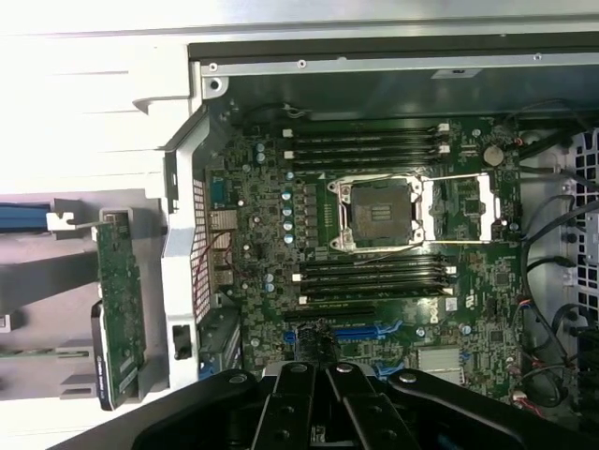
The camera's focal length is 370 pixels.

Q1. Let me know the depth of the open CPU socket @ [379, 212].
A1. roughly 0.359 metres

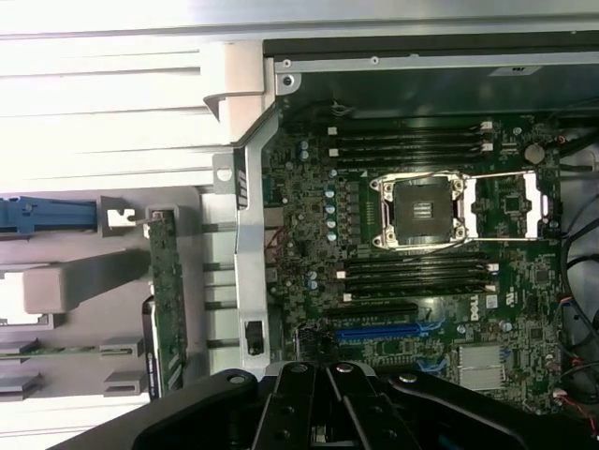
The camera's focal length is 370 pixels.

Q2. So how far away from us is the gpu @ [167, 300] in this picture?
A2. roughly 0.315 metres

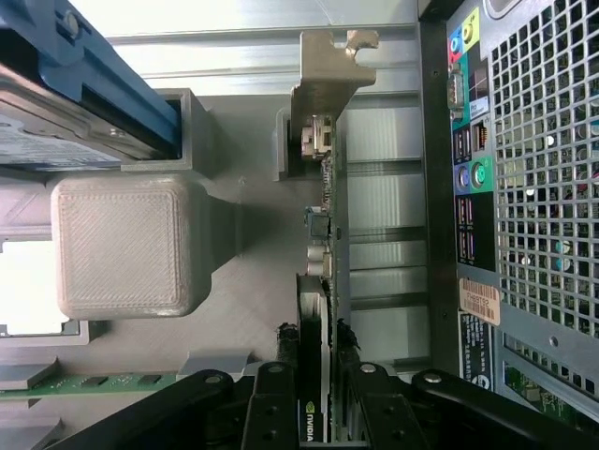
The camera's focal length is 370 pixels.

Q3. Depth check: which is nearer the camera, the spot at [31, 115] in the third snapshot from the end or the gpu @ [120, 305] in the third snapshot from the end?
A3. the gpu @ [120, 305] in the third snapshot from the end

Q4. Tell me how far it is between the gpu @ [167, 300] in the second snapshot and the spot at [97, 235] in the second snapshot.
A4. roughly 0.089 metres

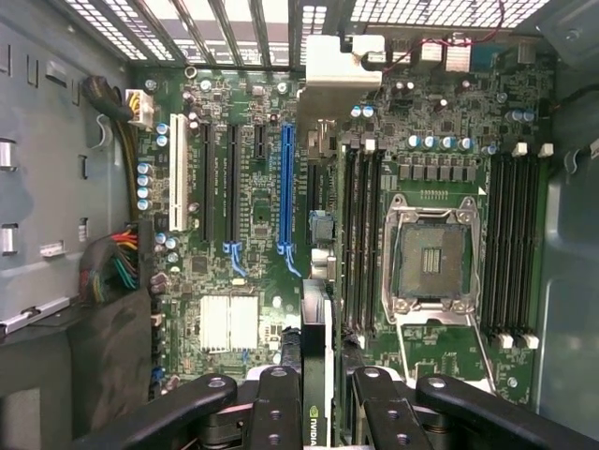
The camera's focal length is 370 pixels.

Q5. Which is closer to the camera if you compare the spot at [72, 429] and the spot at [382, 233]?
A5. the spot at [72, 429]

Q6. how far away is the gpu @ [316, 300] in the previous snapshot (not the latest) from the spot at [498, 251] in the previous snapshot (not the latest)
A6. roughly 0.087 metres

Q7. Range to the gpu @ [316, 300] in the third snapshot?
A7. roughly 0.142 metres

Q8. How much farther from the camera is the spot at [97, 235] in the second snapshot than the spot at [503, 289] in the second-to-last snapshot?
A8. 0.169 metres

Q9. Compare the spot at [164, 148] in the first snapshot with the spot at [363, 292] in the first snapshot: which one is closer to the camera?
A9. the spot at [164, 148] in the first snapshot

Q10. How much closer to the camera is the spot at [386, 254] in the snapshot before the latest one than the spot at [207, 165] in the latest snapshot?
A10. 0.063 metres

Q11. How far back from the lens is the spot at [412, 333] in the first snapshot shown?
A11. roughly 0.366 metres

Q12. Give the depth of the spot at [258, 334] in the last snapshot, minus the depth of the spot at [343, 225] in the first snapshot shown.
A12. -0.064 metres

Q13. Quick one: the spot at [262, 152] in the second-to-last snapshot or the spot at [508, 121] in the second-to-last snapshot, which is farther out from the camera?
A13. the spot at [262, 152] in the second-to-last snapshot

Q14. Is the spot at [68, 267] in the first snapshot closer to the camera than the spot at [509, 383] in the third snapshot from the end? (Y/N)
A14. Y

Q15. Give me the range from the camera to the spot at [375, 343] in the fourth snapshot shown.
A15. roughly 0.292 metres

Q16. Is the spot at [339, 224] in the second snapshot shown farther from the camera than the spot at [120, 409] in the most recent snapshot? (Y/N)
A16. Y

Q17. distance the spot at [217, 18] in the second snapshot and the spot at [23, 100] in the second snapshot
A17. roughly 0.212 metres

